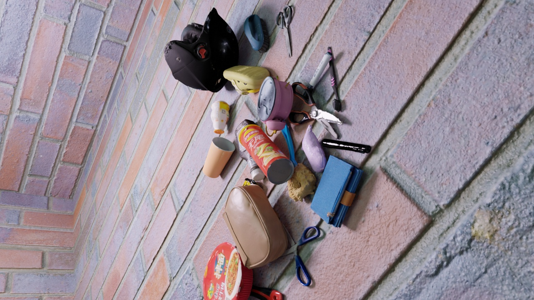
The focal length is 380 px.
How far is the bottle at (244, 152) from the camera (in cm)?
111.2
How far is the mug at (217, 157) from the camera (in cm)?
124.2
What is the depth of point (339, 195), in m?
0.799
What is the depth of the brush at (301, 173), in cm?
96.1
